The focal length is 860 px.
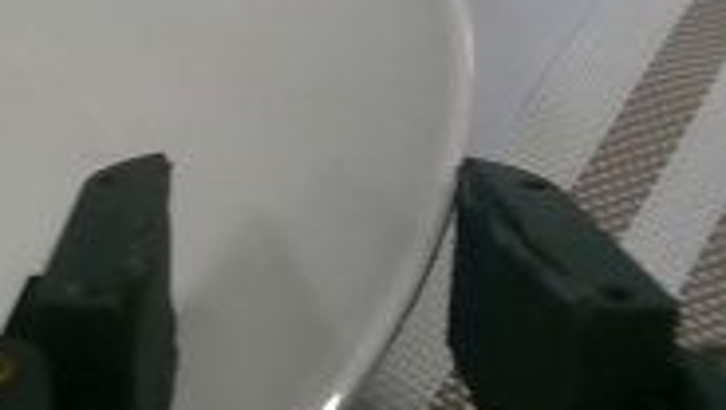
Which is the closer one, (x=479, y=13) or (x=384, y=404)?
(x=384, y=404)

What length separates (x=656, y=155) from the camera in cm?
16.1

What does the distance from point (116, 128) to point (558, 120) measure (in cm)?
8.3

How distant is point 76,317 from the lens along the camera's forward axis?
6.7 cm

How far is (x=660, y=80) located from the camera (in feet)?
0.562

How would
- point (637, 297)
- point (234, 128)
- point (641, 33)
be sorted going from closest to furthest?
1. point (637, 297)
2. point (234, 128)
3. point (641, 33)

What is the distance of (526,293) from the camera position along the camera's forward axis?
80 mm

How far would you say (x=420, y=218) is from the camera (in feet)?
0.341

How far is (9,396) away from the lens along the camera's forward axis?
6.1 cm

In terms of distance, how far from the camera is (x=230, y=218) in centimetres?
13.2

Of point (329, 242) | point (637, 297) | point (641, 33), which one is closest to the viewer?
point (637, 297)

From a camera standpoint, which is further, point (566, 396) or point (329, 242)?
point (329, 242)

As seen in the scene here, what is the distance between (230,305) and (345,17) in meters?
0.056

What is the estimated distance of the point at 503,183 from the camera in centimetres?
9.4

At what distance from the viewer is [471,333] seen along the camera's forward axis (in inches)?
3.67

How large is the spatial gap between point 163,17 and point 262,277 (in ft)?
0.246

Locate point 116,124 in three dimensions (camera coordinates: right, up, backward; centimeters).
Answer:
(-4.7, 1.5, -15.8)

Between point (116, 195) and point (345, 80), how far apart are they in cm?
5.6

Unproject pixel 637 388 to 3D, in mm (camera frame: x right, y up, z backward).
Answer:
(22, -15, -74)

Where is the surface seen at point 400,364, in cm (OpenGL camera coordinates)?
(0.5, -2.4, -13.4)

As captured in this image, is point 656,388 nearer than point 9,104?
Yes

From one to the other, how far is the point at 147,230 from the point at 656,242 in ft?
0.320
